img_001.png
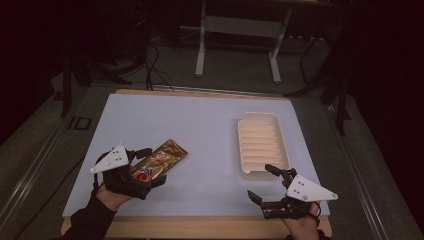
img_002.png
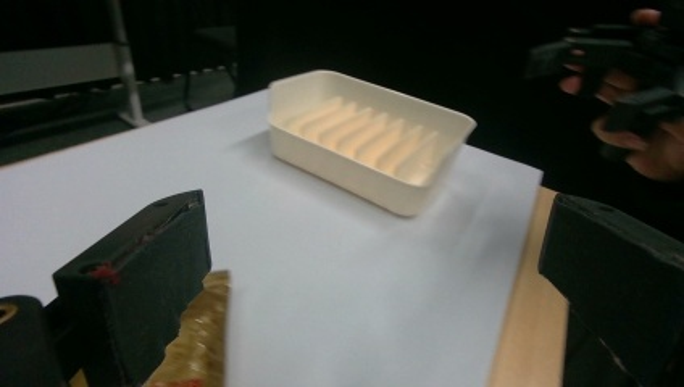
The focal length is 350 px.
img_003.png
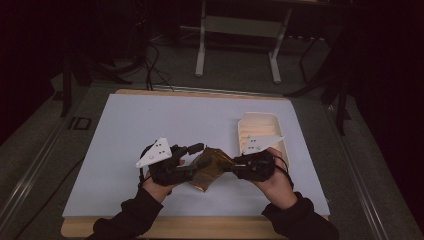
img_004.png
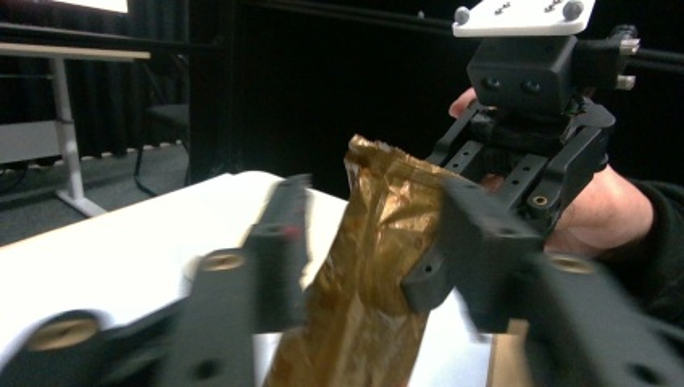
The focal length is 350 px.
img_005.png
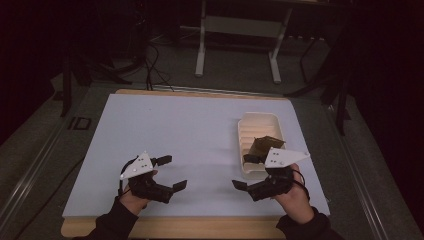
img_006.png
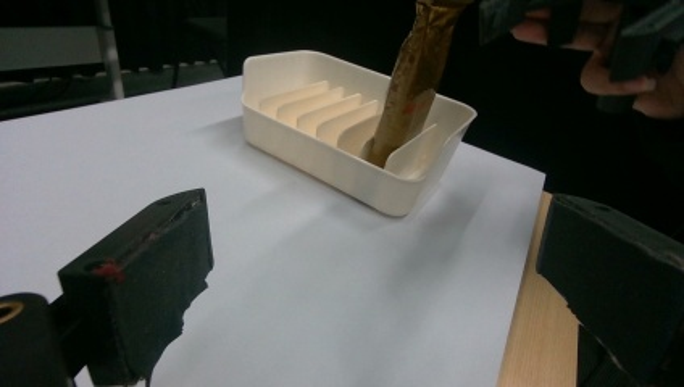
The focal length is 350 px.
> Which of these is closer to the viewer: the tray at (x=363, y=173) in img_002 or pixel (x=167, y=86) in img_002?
The tray at (x=363, y=173) in img_002.
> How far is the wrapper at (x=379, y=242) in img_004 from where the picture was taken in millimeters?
135 millimetres.
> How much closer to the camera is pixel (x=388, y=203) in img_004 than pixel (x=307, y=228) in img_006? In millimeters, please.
165 millimetres.
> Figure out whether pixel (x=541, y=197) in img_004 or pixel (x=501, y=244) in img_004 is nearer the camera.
Pixel (x=501, y=244) in img_004.
